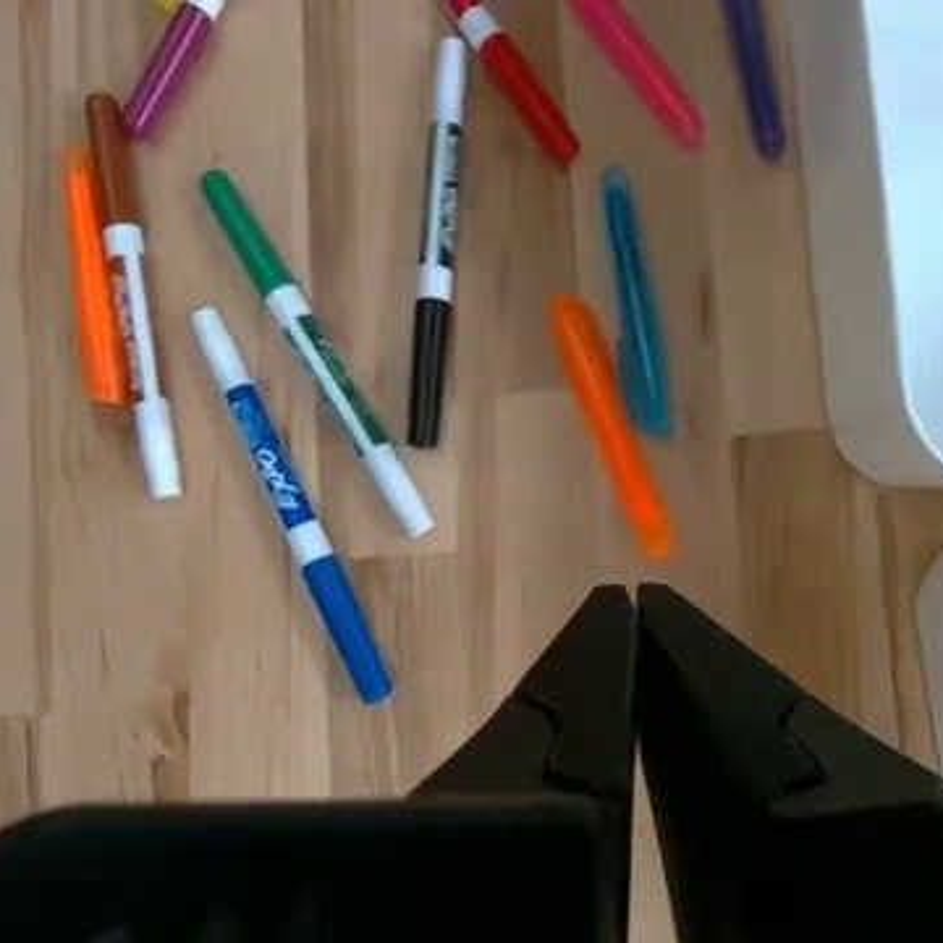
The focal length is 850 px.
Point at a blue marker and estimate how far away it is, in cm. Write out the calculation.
Location: (276, 475)
Edge pixels: (197, 310), (382, 698)
Size in pixels = sqrt((382 - 197)**2 + (698 - 310)**2) = 430 px
True size ~ 13.6 cm
Distance from the camera = focal length * true size / size in pixels = 850 * 13.6 / 430 = 26.9 cm
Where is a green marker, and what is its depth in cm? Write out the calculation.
Location: (271, 276)
Edge pixels: (207, 172), (427, 531)
Size in pixels = sqrt((427 - 207)**2 + (531 - 172)**2) = 421 px
True size ~ 13.8 cm
Distance from the camera = focal length * true size / size in pixels = 850 * 13.8 / 421 = 27.9 cm
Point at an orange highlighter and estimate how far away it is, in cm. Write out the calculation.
Location: (580, 339)
Edge pixels: (563, 296), (658, 560)
Size in pixels = sqrt((658 - 563)**2 + (560 - 296)**2) = 281 px
True size ~ 8.8 cm
Distance from the camera = focal length * true size / size in pixels = 850 * 8.8 / 281 = 26.6 cm
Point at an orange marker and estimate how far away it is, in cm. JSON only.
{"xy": [98, 315], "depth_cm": 27.0}
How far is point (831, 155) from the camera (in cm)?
24.0
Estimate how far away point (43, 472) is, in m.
0.274
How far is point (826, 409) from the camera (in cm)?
26.9
